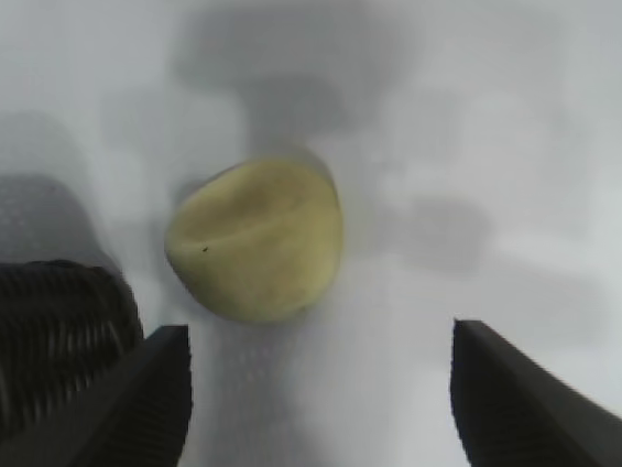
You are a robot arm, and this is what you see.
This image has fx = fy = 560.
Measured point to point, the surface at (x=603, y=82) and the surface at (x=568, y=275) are 6 cm apart.
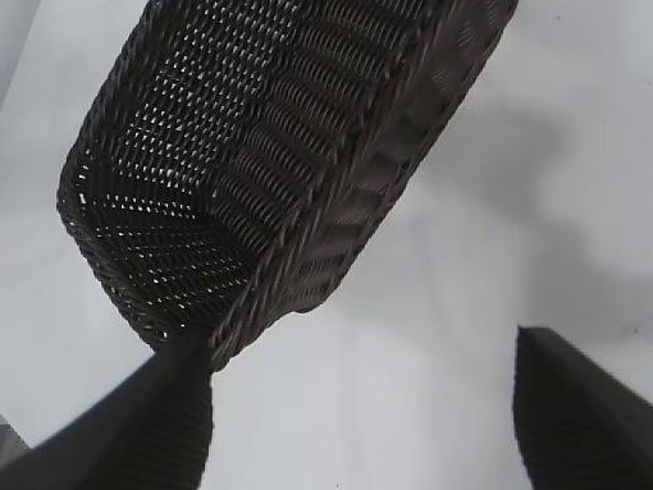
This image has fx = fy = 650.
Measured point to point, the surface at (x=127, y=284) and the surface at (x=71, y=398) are 21 cm apart.
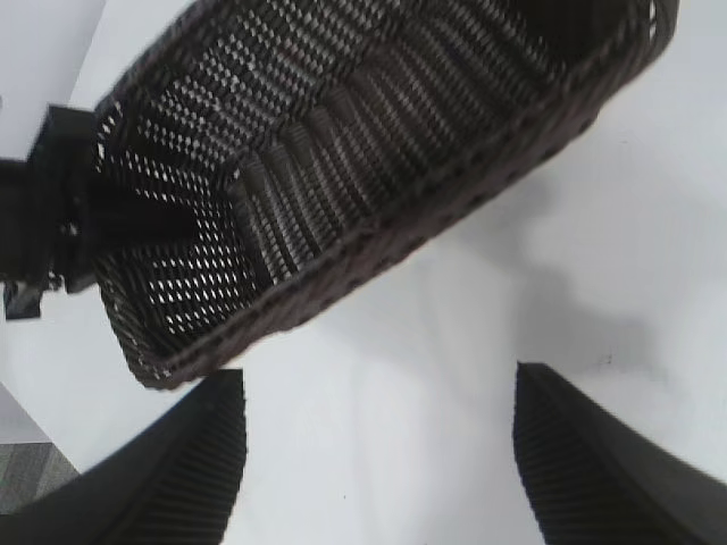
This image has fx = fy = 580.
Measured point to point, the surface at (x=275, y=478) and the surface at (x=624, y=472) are 34 cm apart.
